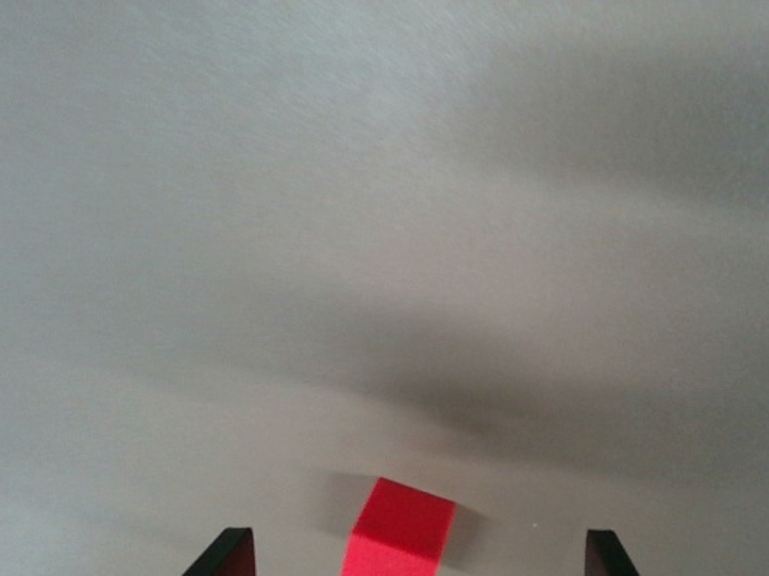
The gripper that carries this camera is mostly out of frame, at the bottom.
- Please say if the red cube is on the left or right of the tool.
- Confirmed: left.
